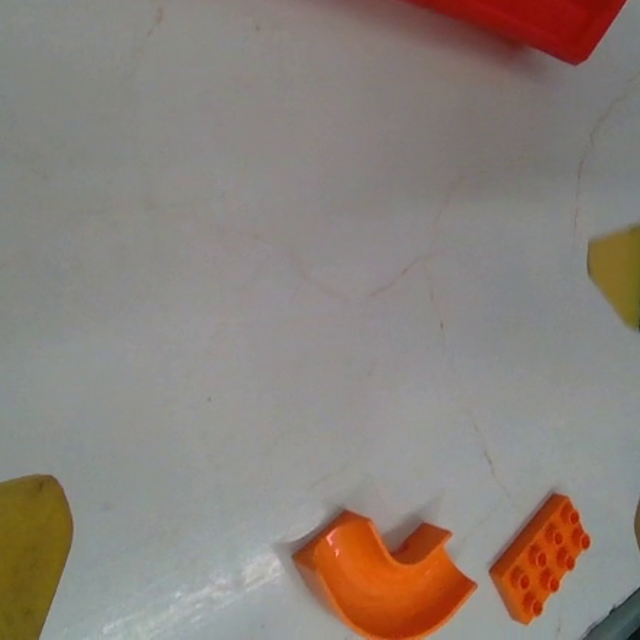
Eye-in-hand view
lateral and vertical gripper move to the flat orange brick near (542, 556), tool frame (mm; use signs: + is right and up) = 101, -179
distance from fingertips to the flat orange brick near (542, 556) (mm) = 247
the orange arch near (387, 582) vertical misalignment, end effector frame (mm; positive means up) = -142
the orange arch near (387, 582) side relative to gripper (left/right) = right
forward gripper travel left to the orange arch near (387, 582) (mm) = 93
